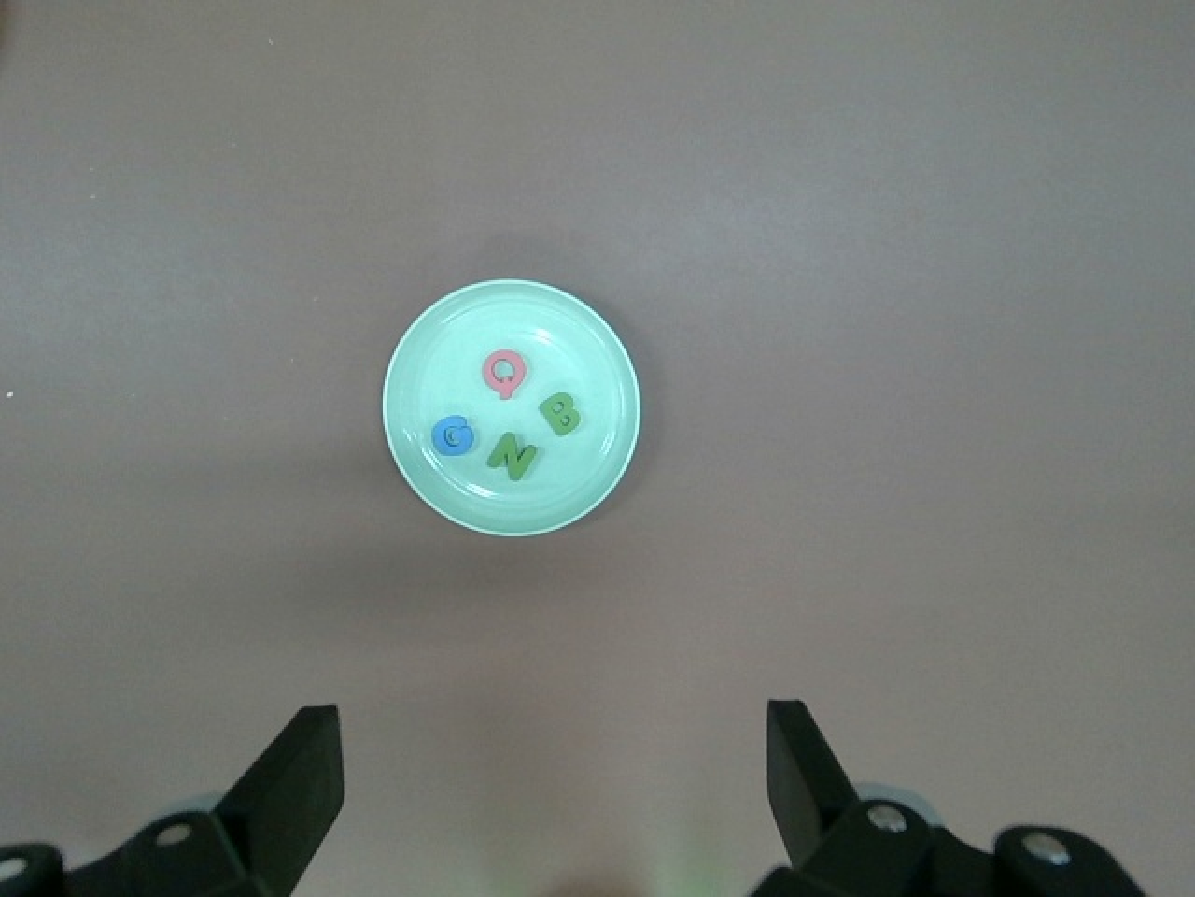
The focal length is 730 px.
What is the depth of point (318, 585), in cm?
60.9
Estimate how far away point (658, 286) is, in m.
0.565
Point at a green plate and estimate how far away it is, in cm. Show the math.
Position in the image: (512, 387)
Edges: (420, 317), (602, 499)
Span in pixels = sqrt((602 - 420)**2 + (499 - 317)**2) = 257 px
True span ~ 19.8 cm
Depth = focal length * true span / span in pixels = 730 * 19.8 / 257 = 56.2 cm
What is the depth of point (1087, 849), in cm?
9.4
